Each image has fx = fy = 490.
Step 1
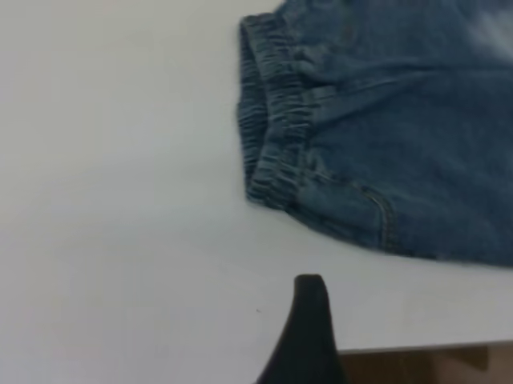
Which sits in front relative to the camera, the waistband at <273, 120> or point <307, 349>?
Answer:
Point <307, 349>
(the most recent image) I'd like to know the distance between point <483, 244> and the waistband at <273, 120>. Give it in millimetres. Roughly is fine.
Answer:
Approximately 217 millimeters
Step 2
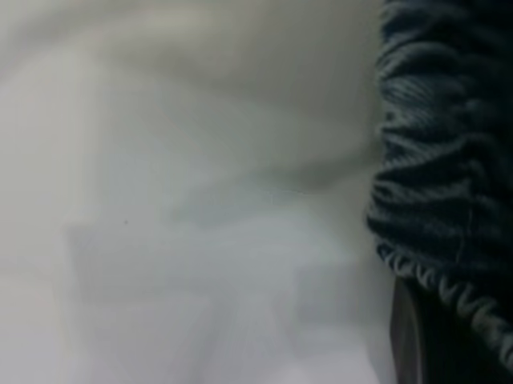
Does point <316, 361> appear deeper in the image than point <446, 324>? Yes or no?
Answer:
Yes
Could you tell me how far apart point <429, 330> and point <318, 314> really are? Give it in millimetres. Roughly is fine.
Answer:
Approximately 34 millimeters
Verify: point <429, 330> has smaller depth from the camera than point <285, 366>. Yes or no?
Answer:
Yes
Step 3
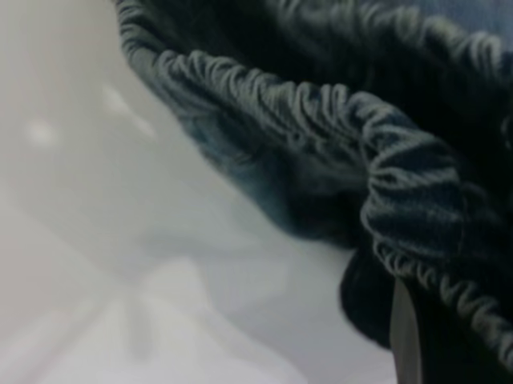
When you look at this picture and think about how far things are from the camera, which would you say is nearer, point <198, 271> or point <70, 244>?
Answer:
Point <70, 244>
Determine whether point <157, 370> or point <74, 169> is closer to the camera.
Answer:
Point <74, 169>
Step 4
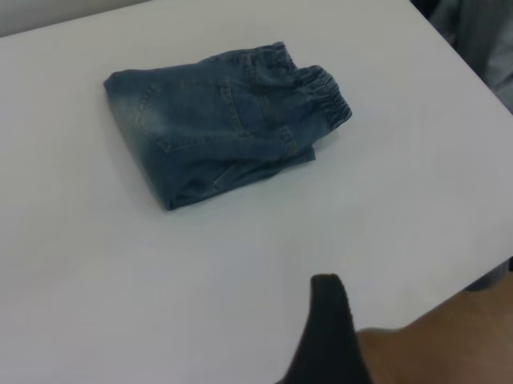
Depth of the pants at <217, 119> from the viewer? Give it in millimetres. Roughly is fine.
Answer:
Approximately 596 millimeters
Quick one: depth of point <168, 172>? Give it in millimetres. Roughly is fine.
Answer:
Approximately 563 millimeters
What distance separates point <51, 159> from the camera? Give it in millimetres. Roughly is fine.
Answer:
Approximately 590 millimeters
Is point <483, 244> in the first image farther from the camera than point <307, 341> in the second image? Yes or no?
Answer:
Yes
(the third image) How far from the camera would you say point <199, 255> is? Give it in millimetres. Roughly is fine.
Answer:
Approximately 213 millimeters
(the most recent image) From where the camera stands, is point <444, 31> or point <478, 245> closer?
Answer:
Point <478, 245>
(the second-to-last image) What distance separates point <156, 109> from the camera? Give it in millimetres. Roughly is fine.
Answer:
Approximately 193 millimeters
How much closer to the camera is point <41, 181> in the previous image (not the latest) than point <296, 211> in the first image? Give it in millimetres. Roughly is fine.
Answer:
265 millimeters
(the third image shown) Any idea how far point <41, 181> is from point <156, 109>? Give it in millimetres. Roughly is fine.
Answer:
Approximately 50 millimeters
